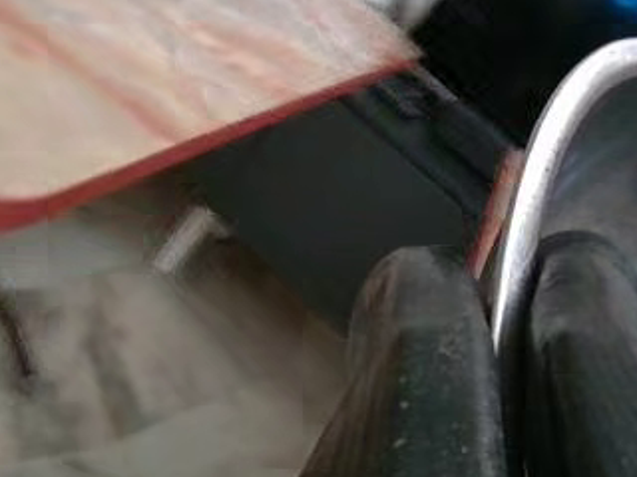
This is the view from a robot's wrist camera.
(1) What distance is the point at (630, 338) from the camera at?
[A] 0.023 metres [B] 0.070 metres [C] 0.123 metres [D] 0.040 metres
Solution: B
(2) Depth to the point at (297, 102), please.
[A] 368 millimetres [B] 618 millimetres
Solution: B
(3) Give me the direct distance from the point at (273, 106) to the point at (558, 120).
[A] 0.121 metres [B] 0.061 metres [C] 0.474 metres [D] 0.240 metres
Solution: C
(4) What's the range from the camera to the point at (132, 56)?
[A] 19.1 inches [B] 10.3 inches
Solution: A
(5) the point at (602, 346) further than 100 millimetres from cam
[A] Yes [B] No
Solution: B
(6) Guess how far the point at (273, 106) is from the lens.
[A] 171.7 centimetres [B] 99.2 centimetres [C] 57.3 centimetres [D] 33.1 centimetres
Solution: C
